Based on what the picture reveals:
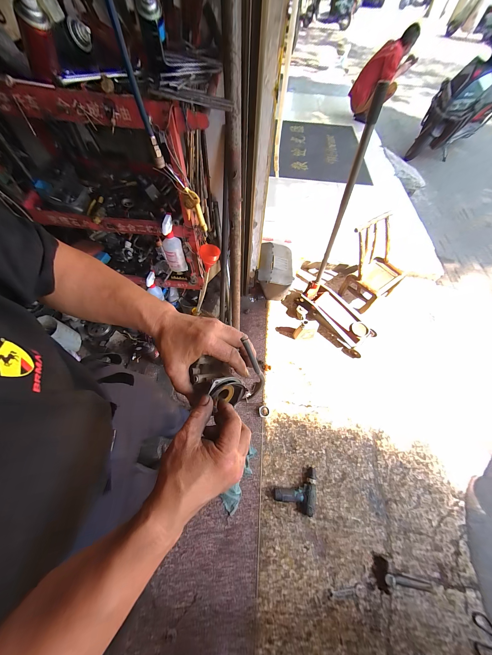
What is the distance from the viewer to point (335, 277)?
160.8 centimetres

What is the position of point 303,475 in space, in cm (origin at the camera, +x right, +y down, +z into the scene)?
(28.1, 72.4, 104.4)

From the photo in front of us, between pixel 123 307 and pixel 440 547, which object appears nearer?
pixel 123 307

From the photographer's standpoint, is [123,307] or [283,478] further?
[283,478]

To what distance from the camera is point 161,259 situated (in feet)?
3.444

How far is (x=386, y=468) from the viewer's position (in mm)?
1067

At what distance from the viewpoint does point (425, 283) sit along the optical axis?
1562 millimetres

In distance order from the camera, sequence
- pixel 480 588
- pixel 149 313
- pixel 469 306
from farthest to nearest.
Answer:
pixel 469 306
pixel 480 588
pixel 149 313

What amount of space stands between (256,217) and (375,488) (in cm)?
146.2

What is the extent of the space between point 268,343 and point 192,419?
3.766ft

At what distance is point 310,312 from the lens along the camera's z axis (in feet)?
4.564

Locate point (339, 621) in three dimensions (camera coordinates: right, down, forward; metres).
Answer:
(0.359, 1.129, 0.817)

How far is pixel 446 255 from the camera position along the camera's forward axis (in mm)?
1899

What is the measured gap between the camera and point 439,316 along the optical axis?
1.485 metres

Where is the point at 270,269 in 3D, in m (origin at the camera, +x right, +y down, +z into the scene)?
(0.161, -0.375, 1.379)

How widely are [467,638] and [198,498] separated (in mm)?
1456

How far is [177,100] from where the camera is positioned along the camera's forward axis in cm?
49.6

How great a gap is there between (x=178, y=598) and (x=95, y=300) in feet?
4.008

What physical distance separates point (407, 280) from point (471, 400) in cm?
85.2

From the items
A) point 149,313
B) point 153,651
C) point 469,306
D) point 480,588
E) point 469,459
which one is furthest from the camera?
point 469,306

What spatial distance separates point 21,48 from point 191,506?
1.098m

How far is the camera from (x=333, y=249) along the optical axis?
157.0cm

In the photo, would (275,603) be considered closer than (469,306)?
Yes
